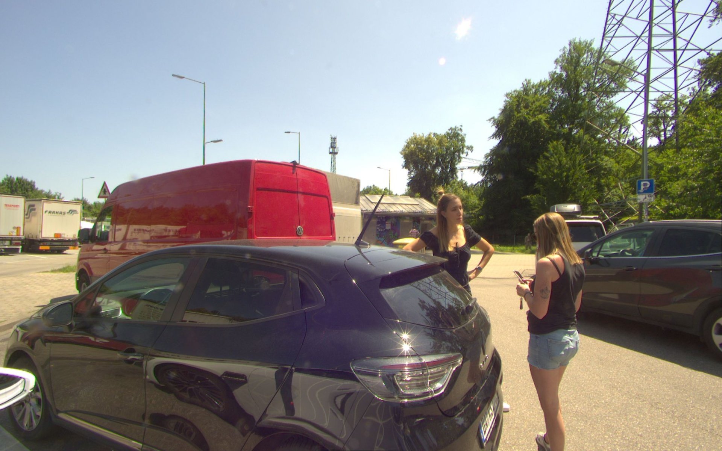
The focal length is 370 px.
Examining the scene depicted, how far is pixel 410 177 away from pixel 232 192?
60583 mm

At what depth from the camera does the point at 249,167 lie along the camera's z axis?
16.4 ft

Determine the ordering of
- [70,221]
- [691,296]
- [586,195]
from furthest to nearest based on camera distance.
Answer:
[586,195]
[70,221]
[691,296]

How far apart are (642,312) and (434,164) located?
64221 mm

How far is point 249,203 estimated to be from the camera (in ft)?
16.1

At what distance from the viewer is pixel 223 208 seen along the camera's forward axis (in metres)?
5.21

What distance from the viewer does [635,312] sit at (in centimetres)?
525

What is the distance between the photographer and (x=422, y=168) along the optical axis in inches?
2481

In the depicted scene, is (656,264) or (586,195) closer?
(656,264)

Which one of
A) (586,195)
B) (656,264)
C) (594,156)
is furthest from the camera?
(594,156)

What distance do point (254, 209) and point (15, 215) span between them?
98.3 ft

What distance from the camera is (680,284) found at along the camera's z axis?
4705 millimetres

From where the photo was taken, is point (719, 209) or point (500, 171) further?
point (500, 171)

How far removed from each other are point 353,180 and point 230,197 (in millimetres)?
4575

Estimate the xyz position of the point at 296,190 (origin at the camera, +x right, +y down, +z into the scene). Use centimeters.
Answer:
(-97, -60, 552)

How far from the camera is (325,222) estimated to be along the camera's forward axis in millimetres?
6024

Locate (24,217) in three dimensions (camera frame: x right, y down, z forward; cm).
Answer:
(-2327, -98, 2550)

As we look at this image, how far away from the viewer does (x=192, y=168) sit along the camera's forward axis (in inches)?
227

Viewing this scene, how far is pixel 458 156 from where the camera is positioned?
207ft

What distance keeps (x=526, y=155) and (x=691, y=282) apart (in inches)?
2052

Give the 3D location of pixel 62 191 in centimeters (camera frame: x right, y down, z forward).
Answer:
(-5989, -779, 7401)

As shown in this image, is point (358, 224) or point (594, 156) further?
point (594, 156)

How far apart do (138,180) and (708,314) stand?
29.3 ft
